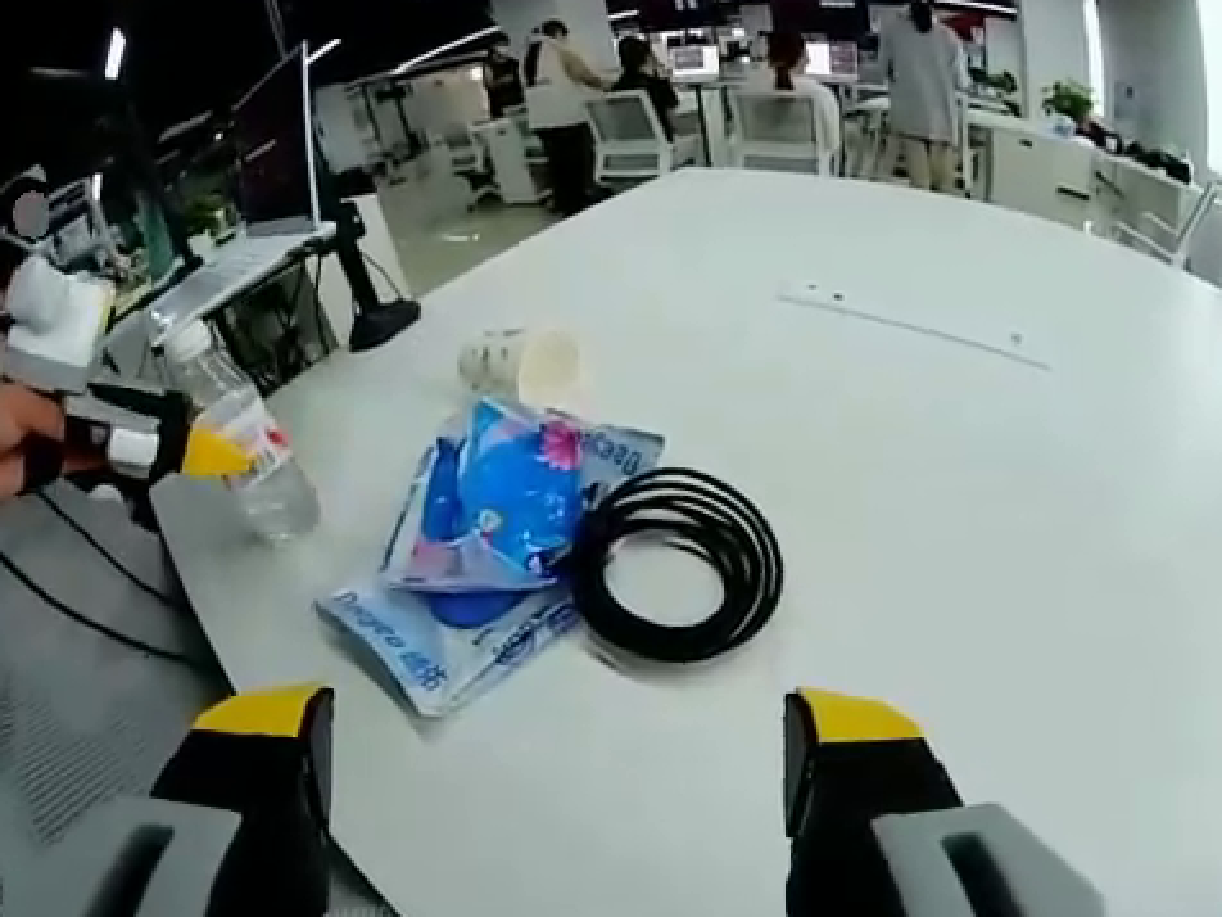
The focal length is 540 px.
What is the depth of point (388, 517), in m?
0.373
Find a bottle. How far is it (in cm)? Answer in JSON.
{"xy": [275, 491], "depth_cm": 34.2}
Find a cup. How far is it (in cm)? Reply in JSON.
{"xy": [532, 368], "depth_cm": 40.3}
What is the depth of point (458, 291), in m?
0.711
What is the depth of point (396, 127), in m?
4.541
